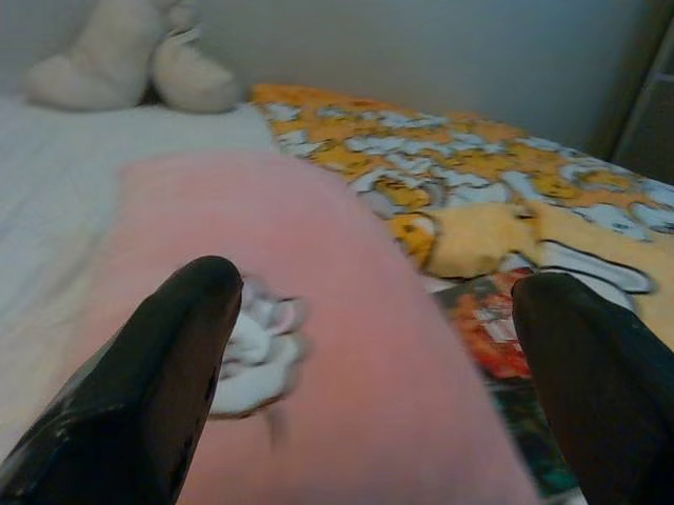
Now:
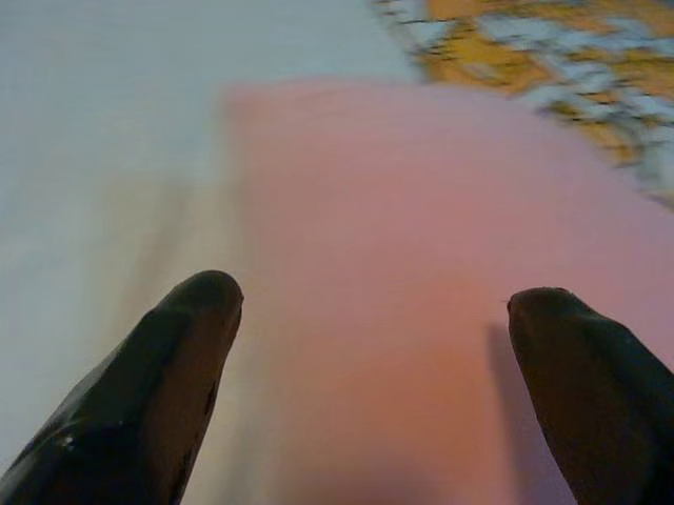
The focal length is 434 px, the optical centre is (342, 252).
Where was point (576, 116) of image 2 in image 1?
[395, 184]
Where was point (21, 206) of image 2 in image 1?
out of view
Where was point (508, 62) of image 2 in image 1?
[358, 160]
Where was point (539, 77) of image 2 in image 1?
[377, 166]
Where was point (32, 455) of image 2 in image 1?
on the gripper
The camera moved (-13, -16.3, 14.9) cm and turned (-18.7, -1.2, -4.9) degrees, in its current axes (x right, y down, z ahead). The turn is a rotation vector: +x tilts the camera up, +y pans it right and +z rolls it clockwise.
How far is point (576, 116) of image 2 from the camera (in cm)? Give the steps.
Same point in image 1: (395, 184)
Lens distortion: small
Corrected for the turn = (395, 184) rotated by (18.7, 1.2, 4.9) degrees = (424, 31)
Parallax in x = 424 - 576 = -152 px
Pixels from centre = 424 - 342 = 82 px
Depth = (focal length * move right - pixels from centre * move ahead) / parallax = (434 * (-13) - 82 * 14.9) / (-152) = (-5642 - 1221.8) / (-152) = -6863.8 / (-152) = 45.2 cm
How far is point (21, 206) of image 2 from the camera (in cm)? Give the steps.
Same point in image 1: out of view, so can't triangulate
Depth: about 28.3 cm
